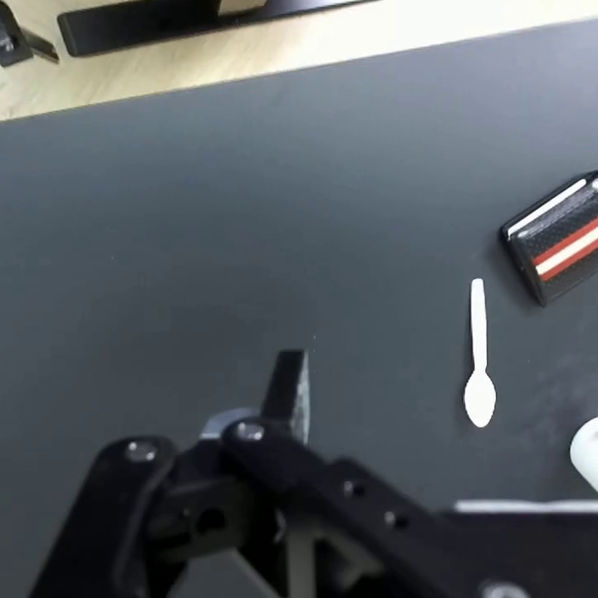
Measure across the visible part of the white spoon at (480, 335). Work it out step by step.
Actual size ≈ 15.3 cm
Edges: (480, 279), (480, 427)
Size in pixels = 427 - 279 = 148 px
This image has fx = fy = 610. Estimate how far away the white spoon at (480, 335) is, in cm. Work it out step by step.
Depth = focal length * actual size / size in pixels = 610 * 15.3 / 148 = 63.1 cm
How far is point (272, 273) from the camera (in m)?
0.528
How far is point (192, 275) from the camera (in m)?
0.514
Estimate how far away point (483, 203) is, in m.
0.558
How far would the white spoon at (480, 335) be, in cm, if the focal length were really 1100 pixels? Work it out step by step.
Depth = focal length * actual size / size in pixels = 1100 * 15.3 / 148 = 113.7 cm
